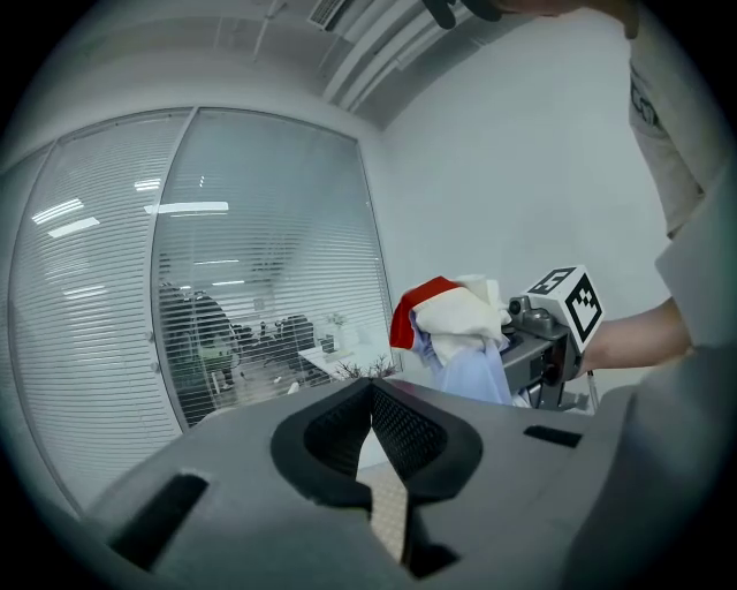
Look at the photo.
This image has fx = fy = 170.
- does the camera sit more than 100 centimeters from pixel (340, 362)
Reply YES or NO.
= NO
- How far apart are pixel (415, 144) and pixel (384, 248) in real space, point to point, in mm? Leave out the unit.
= 856
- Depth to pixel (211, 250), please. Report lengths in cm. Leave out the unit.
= 51.7
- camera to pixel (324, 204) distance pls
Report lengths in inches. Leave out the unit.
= 32.6
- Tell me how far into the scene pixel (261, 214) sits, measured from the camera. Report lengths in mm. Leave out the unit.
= 646
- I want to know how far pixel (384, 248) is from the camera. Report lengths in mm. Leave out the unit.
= 994
